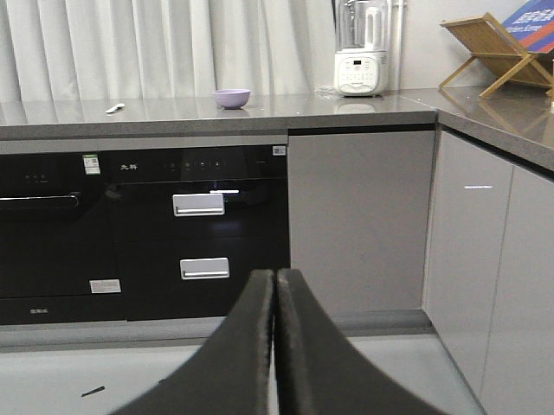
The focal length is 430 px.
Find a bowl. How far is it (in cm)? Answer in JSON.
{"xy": [232, 97], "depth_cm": 142.4}
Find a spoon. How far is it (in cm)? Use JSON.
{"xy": [115, 107], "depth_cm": 153.9}
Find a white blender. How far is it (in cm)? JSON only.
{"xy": [361, 47], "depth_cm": 163.6}
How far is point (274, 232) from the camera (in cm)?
143.2
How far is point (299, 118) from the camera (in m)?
1.292
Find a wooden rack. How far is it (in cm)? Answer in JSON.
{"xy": [498, 52], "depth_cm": 156.4}
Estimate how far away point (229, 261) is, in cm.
146.6
